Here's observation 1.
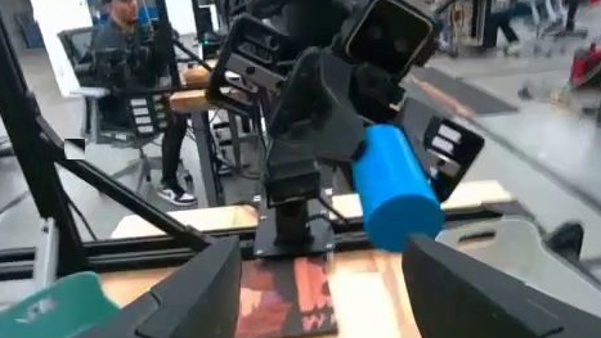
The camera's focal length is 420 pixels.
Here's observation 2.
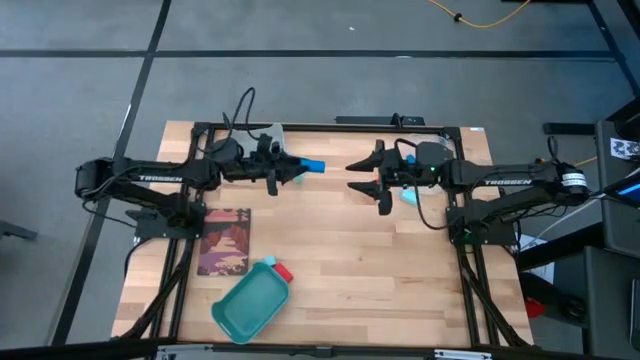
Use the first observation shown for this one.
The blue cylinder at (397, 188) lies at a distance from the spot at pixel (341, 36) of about 150 millimetres.
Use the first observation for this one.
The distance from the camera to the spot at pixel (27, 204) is 2796 millimetres.
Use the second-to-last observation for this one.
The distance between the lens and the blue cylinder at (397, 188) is 163 millimetres.
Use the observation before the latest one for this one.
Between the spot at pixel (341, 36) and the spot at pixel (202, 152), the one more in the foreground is the spot at pixel (341, 36).
